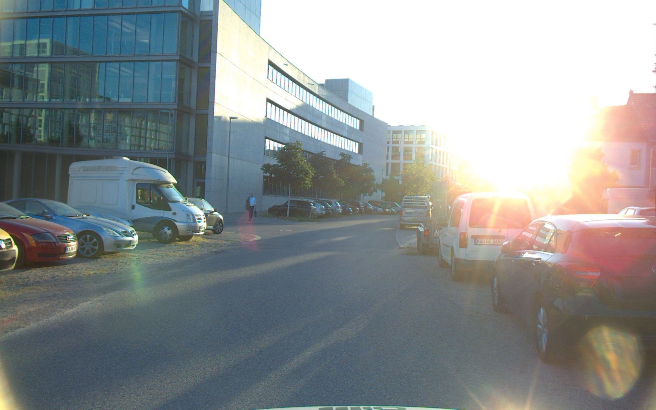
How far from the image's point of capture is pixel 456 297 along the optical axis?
31.7ft

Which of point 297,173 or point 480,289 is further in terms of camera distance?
point 297,173

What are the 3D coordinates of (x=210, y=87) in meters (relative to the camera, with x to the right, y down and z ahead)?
(-8.86, -7.87, 39.90)

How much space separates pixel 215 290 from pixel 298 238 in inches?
580

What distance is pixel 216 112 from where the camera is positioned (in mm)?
40078

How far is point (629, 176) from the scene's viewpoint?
34613 mm

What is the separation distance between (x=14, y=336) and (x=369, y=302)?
16.3 feet

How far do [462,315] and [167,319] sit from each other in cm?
411

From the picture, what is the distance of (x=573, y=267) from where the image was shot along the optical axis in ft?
17.2

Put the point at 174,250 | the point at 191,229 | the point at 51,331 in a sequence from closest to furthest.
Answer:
1. the point at 51,331
2. the point at 174,250
3. the point at 191,229

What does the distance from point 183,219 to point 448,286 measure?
34.4 feet

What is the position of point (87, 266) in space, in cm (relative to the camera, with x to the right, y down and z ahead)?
(-546, 138, 1227)

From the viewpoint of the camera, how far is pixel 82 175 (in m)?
18.4

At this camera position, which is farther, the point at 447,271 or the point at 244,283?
the point at 447,271

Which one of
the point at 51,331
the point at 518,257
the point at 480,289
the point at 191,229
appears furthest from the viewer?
the point at 191,229

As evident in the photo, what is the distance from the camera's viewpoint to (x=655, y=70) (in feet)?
63.9

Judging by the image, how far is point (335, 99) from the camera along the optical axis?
7481 cm

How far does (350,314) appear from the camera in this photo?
25.7ft

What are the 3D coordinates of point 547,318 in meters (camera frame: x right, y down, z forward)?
(2.20, 1.15, 5.67)

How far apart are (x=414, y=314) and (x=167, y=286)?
4.74m

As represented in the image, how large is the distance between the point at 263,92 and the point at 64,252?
40764mm

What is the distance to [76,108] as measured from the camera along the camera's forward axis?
141 feet

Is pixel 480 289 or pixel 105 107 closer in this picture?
pixel 480 289
